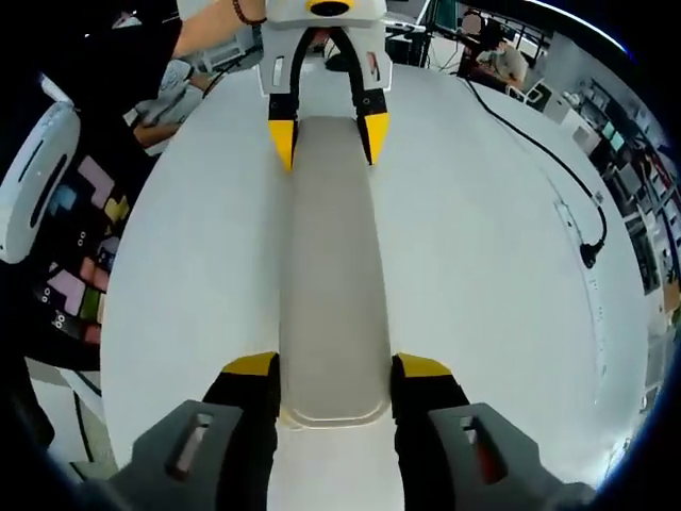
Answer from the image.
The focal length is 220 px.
Along the camera's viewing axis, pixel [524, 331] is 0.133 m out.
From the viewpoint of this photo, pixel [298, 300] is 0.102 m away.
Comparing pixel [408, 316] with pixel [315, 314], the object at greater depth is pixel [408, 316].
The straight-line distance between pixel [524, 331] and pixel [315, 314] is 0.175 m.
